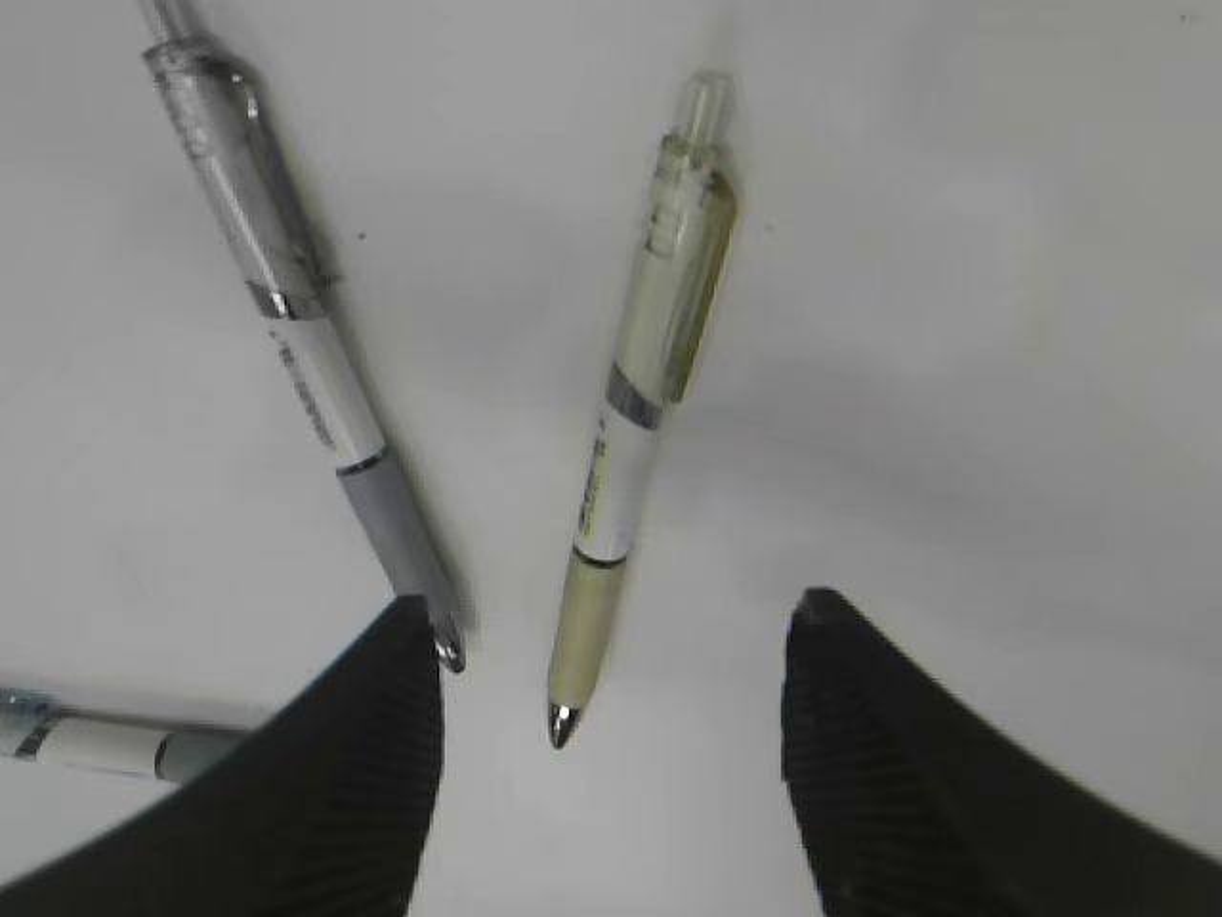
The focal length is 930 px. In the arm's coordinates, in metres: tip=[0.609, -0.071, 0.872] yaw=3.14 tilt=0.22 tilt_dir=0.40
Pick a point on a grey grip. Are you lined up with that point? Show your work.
Grey grip: at (384, 501)
Going straight down, the gripper lands at: (670, 391)
Error right in the picture ≈ -0.058 m
Error up in the picture ≈ -0.029 m
Picture right, in the arm's axes = (cos(yaw), sin(yaw)) = (cos(3.14), sin(3.14)) = (-1.000, 0.002)
Picture up, in the arm's axes = (-sin(yaw), cos(yaw)) = (-0.002, -1.000)
Move = error right × picture right + error up × picture up = -0.058 × (-1.000, 0.002) + (-0.029) × (-0.002, -1.000) = (0.058, 0.029) m
Target = tip + move = (0.609, -0.071) + (0.058, 0.029) = (0.667, -0.042) m
Distance to move = √(0.058² + 0.029²) = 0.065 m
Lined up (within 0.02 m)? 0.065 ≥ 0.02, so no
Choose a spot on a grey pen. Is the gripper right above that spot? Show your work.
Grey pen: at (210, 90)
Going straight down, the gripper lands at: (670, 391)
Error right in the picture ≈ -0.085 m
Error up in the picture ≈ 0.050 m
Picture right, in the arm's axes = (cos(yaw), sin(yaw)) = (cos(3.14), sin(3.14)) = (-1.000, 0.002)
Picture up, in the arm's axes = (-sin(yaw), cos(yaw)) = (-0.002, -1.000)
Move = error right × picture right + error up × picture up = -0.085 × (-1.000, 0.002) + 0.050 × (-0.002, -1.000) = (0.085, -0.050) m
Target = tip + move = (0.609, -0.071) + (0.085, -0.050) = (0.694, -0.121) m
Distance to move = √(0.085² + (-0.050)²) = 0.099 m
Lined up (within 0.02 m)? 0.099 ≥ 0.02, so no
